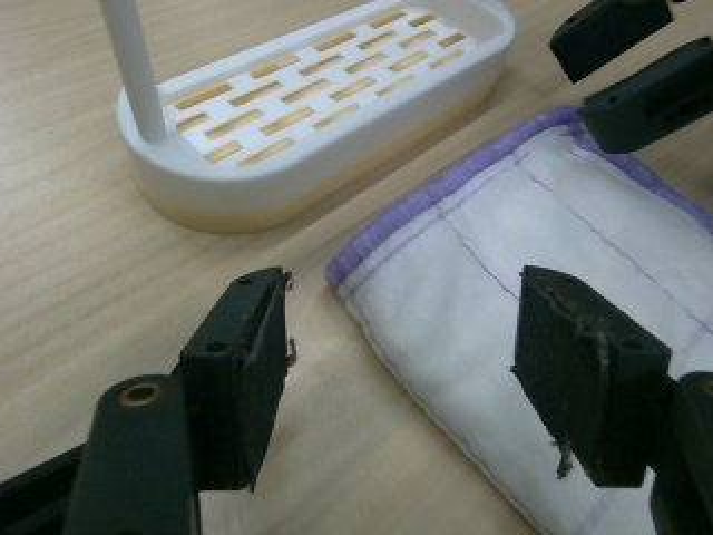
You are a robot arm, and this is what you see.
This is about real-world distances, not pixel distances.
point x=43, y=377 distance from point x=92, y=112: 10 centimeters.
depth at point x=43, y=377: 12 centimeters.
nearer of point x=47, y=99 and point x=600, y=76: Point x=47, y=99.
point x=353, y=324 vs point x=509, y=511 nearer: Point x=509, y=511.
point x=92, y=112 camera distance: 17 centimeters.
